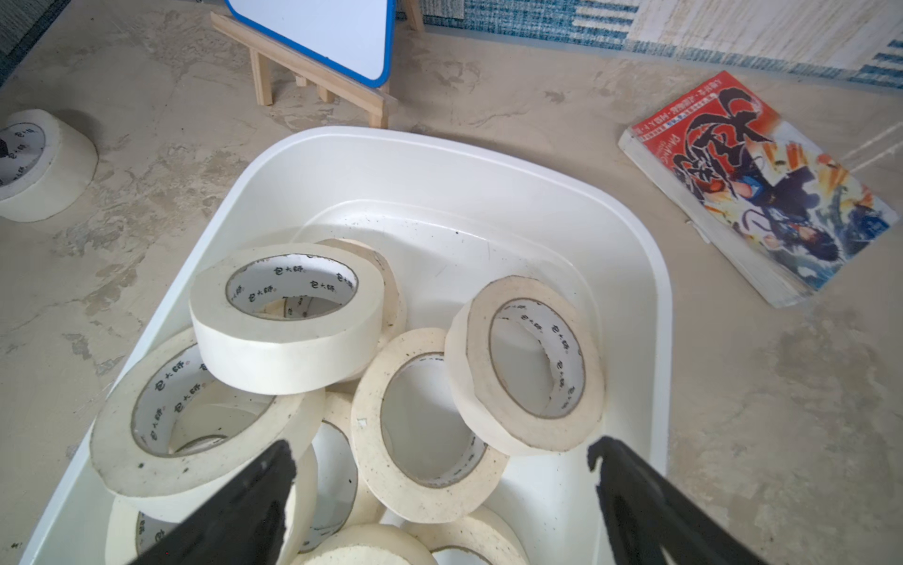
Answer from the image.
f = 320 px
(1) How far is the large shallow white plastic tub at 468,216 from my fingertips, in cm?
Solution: approx. 24.7 centimeters
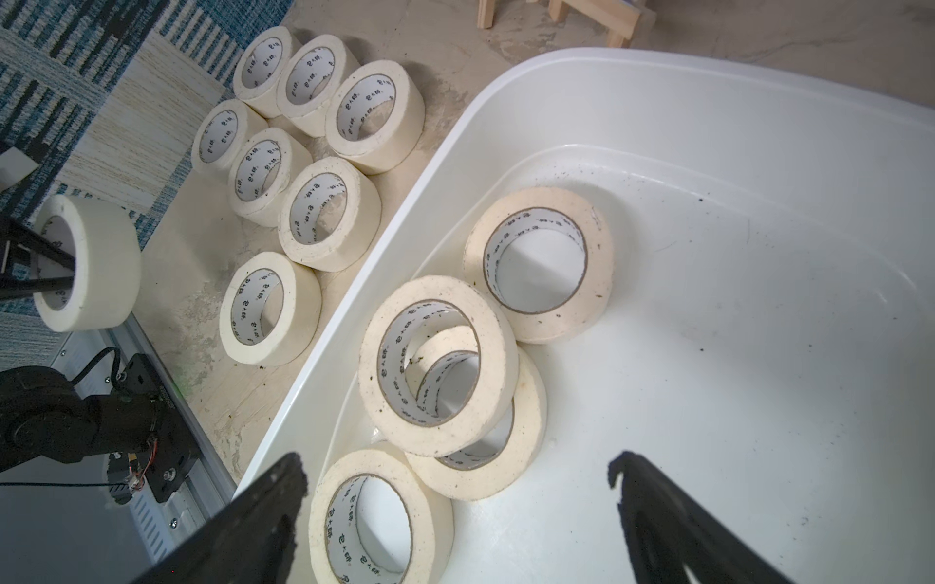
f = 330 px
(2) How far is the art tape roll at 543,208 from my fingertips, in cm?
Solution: approx. 21.4 centimeters
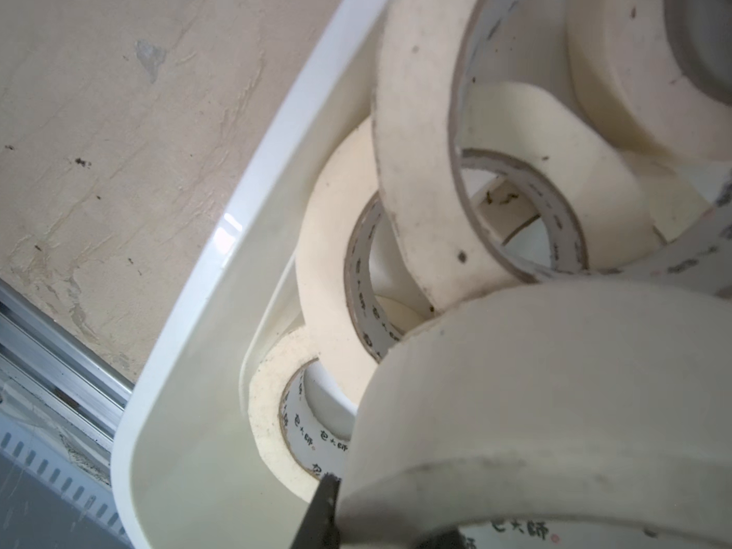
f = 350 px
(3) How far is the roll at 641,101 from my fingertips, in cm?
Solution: approx. 14.4 centimeters
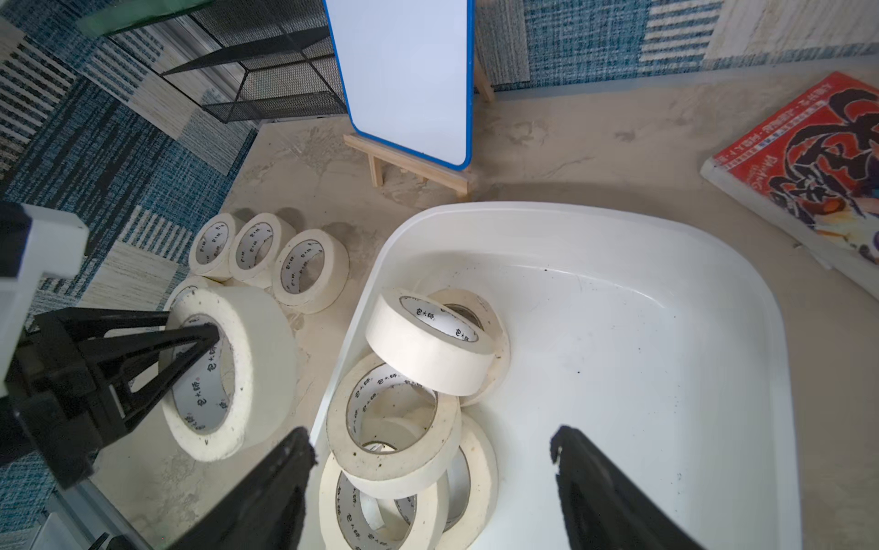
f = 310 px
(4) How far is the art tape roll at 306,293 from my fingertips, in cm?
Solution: approx. 39.5 centimeters
